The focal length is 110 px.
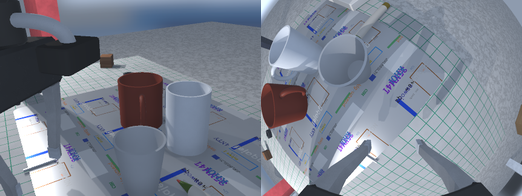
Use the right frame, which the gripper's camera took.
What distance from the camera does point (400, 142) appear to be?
0.191 meters

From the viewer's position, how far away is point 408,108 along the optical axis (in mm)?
187

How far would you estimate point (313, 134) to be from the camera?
189mm

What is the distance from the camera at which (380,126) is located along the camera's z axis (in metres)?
0.188

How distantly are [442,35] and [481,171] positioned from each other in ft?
6.150

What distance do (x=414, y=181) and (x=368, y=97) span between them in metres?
0.225

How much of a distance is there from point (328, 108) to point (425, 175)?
26.5 centimetres

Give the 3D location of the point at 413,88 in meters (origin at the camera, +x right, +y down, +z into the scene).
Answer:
(0.040, -0.017, 0.186)

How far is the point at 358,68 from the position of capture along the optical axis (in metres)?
0.180

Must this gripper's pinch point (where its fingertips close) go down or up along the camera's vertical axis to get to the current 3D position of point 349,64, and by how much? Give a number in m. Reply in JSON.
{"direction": "up", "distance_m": 0.133}

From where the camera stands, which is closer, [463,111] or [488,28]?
[463,111]

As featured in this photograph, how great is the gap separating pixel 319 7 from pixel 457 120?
0.482 metres

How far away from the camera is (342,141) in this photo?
189 millimetres

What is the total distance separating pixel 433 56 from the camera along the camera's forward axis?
0.607ft

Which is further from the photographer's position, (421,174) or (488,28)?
(488,28)

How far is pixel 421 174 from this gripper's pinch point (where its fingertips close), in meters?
0.135

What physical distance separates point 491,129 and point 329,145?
42.4cm

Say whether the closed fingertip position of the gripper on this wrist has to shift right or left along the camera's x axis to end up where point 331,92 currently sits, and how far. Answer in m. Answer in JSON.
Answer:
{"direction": "left", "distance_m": 0.121}

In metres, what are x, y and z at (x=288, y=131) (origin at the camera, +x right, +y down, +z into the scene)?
(-0.302, 0.099, 0.190)

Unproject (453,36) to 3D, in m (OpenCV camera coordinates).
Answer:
(0.626, -0.612, 0.798)

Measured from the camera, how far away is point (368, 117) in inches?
7.38

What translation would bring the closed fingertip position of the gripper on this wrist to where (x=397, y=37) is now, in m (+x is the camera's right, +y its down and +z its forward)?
(0.010, -0.188, 0.033)

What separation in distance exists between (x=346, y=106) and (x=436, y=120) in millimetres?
175

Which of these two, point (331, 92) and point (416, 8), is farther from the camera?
point (416, 8)

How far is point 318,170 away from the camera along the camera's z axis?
0.193 metres
